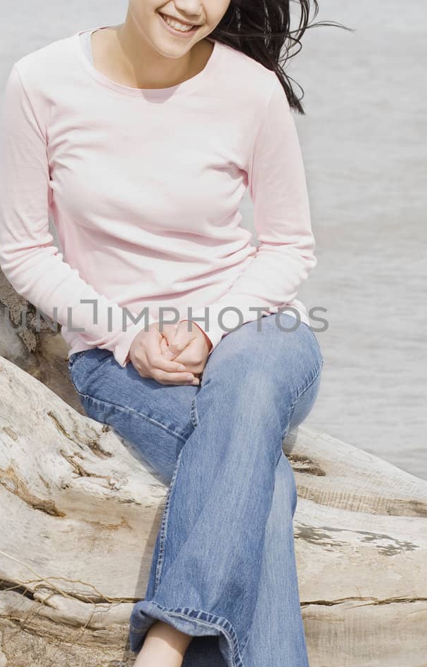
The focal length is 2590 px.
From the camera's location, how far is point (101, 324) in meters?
6.49

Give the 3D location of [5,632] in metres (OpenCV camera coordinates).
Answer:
(-0.46, 0.66, 5.71)

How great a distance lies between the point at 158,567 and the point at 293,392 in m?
0.72

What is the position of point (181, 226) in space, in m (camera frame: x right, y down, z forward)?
(-0.08, -0.27, 6.59)

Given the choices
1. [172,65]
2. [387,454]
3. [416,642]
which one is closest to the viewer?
[416,642]

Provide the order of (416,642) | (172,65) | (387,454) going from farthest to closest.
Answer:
(387,454)
(172,65)
(416,642)

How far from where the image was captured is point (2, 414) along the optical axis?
6.06m

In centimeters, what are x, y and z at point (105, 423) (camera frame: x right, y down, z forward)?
(-27, 22, 639)

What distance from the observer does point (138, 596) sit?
5.73 meters

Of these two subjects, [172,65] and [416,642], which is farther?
[172,65]

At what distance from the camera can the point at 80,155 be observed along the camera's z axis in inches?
258

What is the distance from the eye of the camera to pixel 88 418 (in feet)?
20.8

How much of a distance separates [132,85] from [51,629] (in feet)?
5.20

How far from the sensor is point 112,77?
662 cm

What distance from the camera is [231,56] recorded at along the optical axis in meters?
6.72

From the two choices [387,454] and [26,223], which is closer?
[26,223]

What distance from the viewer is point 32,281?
663 centimetres

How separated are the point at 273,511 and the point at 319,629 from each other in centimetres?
30

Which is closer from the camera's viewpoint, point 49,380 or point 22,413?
point 22,413

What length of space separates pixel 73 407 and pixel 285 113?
1.06m

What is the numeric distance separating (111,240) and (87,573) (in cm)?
116

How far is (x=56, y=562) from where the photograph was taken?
577 cm

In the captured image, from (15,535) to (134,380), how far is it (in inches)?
26.1
